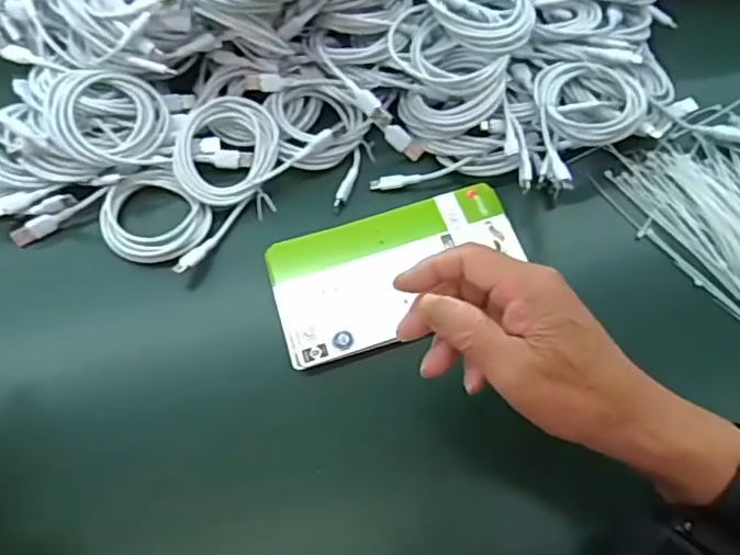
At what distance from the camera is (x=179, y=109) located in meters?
0.505

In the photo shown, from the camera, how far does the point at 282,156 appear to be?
0.489 m

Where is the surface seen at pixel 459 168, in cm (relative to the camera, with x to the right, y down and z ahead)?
(7.0, -8.6, 48.5)

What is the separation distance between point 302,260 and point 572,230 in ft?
0.722

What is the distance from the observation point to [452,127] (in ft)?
1.592

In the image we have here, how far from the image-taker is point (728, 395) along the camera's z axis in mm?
452

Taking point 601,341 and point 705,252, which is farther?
point 705,252

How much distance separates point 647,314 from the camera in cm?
47.4

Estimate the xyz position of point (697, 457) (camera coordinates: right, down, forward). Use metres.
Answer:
(0.157, 0.086, 0.296)

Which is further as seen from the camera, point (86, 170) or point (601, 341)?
point (86, 170)

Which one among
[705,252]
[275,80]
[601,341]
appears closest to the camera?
[601,341]

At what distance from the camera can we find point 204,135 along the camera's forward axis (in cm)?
50.9

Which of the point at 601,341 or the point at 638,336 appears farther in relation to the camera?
the point at 638,336

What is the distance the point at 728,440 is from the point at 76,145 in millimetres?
471

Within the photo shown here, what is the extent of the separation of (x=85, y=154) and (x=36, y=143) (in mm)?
35

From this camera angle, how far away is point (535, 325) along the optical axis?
0.315m

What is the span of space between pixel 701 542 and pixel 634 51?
1.153 ft

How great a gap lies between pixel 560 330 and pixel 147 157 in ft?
1.134

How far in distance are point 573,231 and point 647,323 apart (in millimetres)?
90

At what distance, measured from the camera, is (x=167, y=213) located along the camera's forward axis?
51.1 cm

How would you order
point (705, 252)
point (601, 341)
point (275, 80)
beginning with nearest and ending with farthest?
point (601, 341) → point (705, 252) → point (275, 80)

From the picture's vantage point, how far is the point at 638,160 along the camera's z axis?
1.605ft

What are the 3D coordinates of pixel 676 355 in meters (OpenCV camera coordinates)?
(0.231, 0.059, 0.467)
